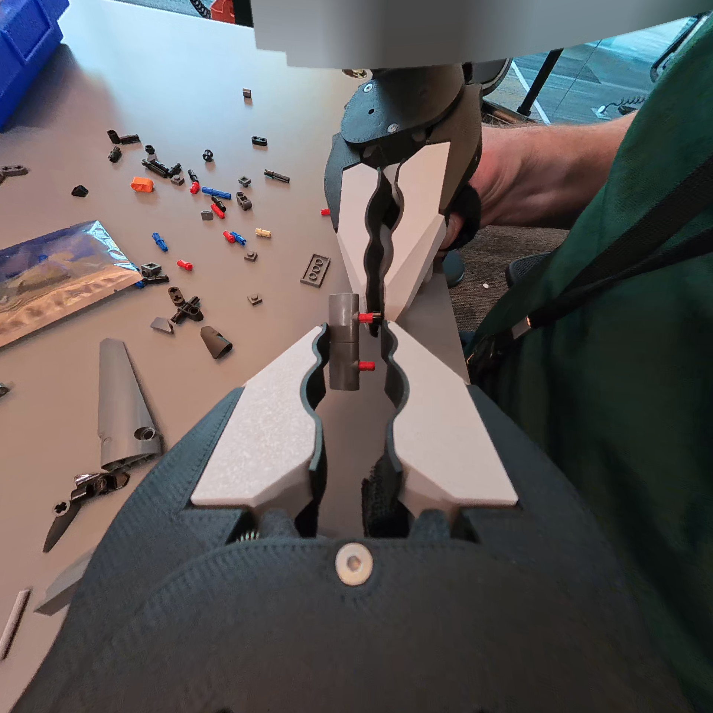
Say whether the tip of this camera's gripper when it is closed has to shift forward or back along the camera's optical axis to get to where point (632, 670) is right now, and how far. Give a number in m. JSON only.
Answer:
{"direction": "back", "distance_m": 0.110}

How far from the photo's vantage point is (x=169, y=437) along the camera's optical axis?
17.3 cm

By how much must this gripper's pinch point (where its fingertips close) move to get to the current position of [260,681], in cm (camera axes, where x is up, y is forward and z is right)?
(-5.7, -11.4, -1.2)

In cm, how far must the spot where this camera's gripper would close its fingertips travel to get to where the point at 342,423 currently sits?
7.2

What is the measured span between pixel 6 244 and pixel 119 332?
4.44 inches

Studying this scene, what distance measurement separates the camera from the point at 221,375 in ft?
0.64

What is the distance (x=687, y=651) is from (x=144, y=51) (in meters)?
0.66

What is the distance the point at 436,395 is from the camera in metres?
0.09

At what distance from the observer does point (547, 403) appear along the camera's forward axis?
0.19 meters

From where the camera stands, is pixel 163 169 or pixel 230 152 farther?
pixel 230 152

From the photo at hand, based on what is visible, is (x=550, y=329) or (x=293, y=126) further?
(x=293, y=126)

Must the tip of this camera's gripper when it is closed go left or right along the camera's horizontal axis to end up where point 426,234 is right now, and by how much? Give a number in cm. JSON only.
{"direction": "right", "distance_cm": 3.4}

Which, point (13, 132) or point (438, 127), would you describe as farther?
point (13, 132)

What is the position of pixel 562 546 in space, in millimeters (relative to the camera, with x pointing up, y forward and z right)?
(-35, 55, 38)

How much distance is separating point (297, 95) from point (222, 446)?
44.9 centimetres

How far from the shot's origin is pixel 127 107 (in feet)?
0.99

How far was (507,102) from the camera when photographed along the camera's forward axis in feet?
7.08

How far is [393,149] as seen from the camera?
174 millimetres

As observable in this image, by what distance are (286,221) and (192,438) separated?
236mm

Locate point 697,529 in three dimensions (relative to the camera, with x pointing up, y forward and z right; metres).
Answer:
(-0.070, 0.121, 0.138)

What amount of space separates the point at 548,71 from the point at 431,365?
1039 millimetres

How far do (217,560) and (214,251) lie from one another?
239 millimetres

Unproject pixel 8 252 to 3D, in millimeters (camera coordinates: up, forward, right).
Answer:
(71, 204, -238)

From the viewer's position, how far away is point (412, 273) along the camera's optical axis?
0.15 meters

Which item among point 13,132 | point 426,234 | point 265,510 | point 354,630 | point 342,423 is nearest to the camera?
point 354,630

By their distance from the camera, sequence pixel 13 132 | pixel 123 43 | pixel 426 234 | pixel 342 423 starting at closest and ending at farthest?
1. pixel 426 234
2. pixel 342 423
3. pixel 13 132
4. pixel 123 43

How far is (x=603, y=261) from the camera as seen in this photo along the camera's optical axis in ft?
0.58
